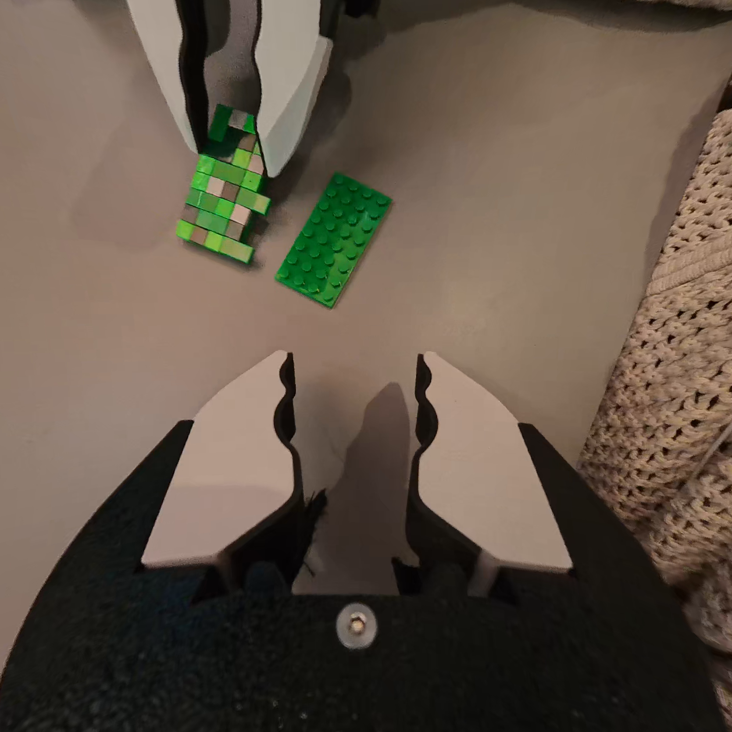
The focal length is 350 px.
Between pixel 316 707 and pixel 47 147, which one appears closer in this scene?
pixel 316 707

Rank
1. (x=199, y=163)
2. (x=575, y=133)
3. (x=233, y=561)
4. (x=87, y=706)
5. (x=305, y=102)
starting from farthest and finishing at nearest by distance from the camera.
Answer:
(x=575, y=133)
(x=199, y=163)
(x=305, y=102)
(x=233, y=561)
(x=87, y=706)

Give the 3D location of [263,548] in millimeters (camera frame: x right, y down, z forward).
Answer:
(-20, 35, 66)

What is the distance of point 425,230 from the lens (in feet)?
0.604

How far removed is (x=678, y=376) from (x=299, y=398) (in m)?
0.169

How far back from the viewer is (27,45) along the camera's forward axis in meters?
0.192

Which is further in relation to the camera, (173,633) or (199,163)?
(199,163)

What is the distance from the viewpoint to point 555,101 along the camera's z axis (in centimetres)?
20.1

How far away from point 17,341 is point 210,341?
9.2cm

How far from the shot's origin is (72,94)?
7.40 inches

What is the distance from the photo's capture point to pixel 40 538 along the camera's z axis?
14.8cm

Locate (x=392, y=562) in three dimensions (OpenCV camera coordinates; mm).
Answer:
(11, 88, 154)

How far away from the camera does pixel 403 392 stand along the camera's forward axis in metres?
0.169

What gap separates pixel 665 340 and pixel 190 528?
0.678 ft

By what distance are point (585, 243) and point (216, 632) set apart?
216 millimetres

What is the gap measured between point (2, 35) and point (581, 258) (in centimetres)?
33.0

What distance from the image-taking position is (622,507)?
0.189 meters

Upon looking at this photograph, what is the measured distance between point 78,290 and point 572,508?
217 millimetres

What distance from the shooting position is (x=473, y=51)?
0.204m

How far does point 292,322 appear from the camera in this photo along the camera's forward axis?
0.172 metres

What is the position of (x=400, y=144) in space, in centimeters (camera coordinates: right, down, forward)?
(1.7, -11.6, 19.2)

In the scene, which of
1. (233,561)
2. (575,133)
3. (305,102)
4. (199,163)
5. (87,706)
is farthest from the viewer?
(575,133)

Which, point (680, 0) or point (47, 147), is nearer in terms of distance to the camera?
point (47, 147)
